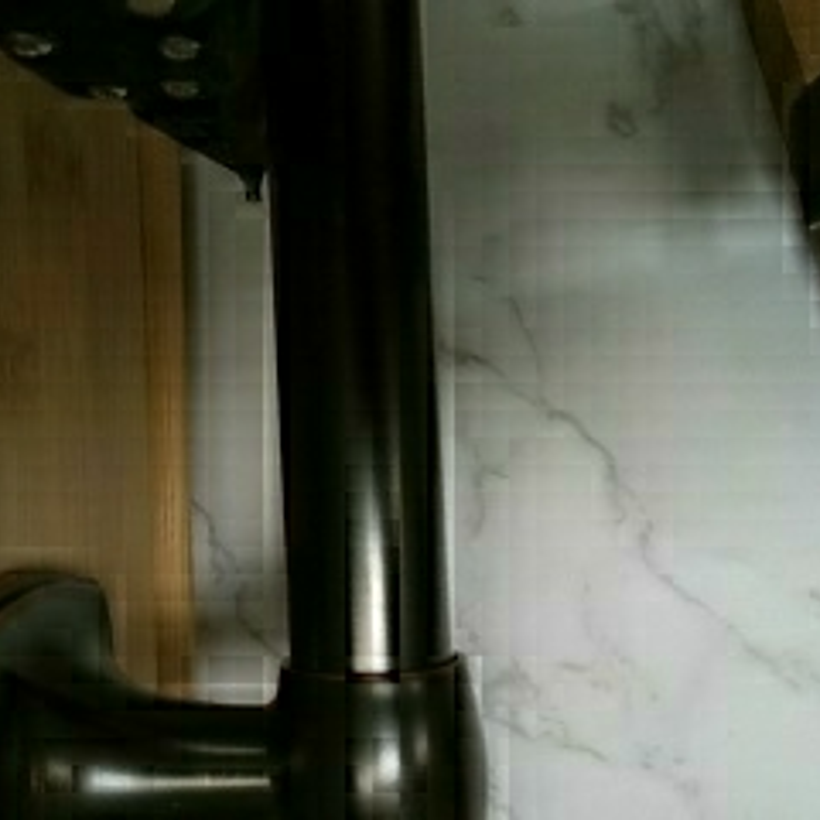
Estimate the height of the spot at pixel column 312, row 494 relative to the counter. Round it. Its height is 4 in.
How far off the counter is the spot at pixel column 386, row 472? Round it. It's 4 in up.
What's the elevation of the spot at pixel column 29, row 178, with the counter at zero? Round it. Its height is 3 in.
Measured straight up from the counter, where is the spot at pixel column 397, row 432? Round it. It's 4 in up.
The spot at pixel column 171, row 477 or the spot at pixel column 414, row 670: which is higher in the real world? It's the spot at pixel column 414, row 670.
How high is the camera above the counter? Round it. It's 9 in up.
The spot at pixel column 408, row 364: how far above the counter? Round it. It's 4 in up.
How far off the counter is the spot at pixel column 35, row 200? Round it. It's 3 in up.
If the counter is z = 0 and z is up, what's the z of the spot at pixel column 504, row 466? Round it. Its height is 0 in.
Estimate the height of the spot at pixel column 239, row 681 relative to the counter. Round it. Its height is 0 in.
